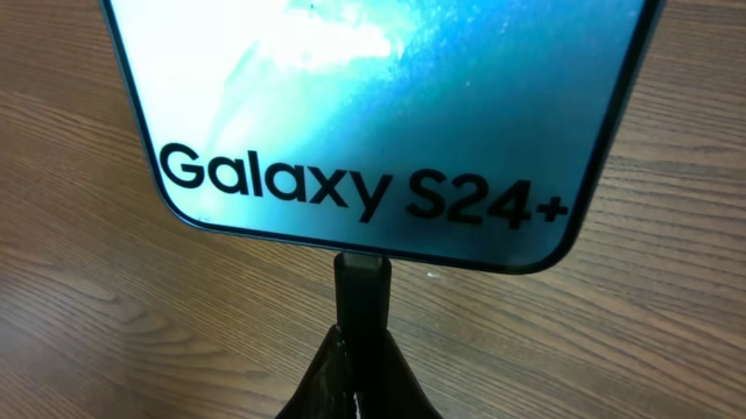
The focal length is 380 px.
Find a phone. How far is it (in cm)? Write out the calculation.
Position in the image: (381, 127)
Edges: (142, 136), (612, 136)
Size in the image = 612 - 142 = 470 px
True size ≈ 7.7 cm
Depth = focal length * true size / size in the image = 380 * 7.7 / 470 = 6.2 cm
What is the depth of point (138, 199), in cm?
38.3
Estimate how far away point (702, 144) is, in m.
0.258
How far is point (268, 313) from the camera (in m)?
0.336
